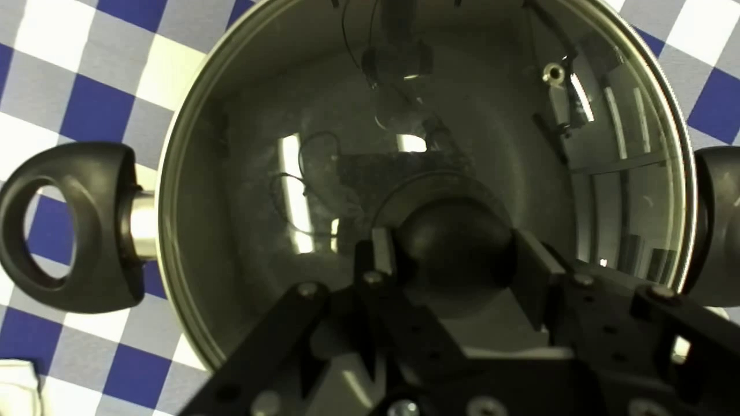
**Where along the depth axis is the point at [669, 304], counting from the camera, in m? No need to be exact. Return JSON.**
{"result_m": 0.11}

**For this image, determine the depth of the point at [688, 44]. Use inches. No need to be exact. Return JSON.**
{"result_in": 12}

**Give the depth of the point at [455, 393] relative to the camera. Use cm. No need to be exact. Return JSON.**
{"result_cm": 8}

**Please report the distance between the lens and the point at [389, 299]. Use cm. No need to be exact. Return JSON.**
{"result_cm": 11}

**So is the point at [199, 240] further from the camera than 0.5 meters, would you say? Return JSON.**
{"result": false}

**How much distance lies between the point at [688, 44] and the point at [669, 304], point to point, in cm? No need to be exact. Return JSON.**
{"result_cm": 28}

